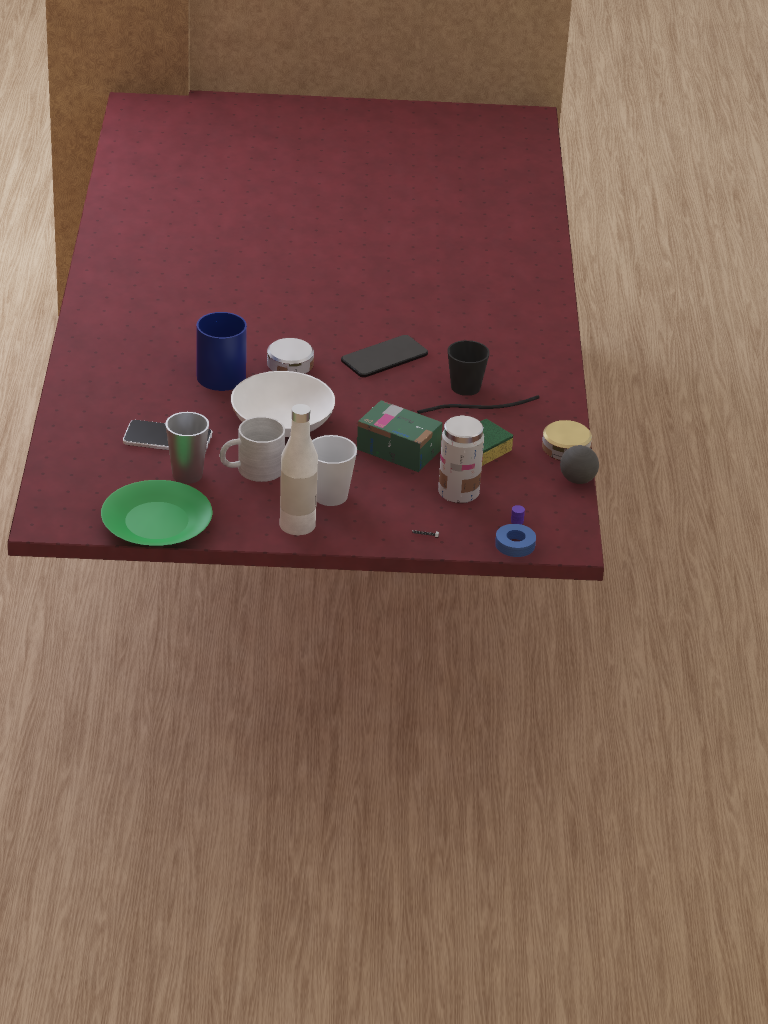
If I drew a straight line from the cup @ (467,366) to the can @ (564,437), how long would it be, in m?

0.24

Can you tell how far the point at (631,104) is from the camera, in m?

6.66

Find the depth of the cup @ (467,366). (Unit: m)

4.30

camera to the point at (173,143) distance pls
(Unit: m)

5.07

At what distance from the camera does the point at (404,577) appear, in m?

4.90

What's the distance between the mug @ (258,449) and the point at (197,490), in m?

0.13

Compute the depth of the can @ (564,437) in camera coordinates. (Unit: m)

4.19

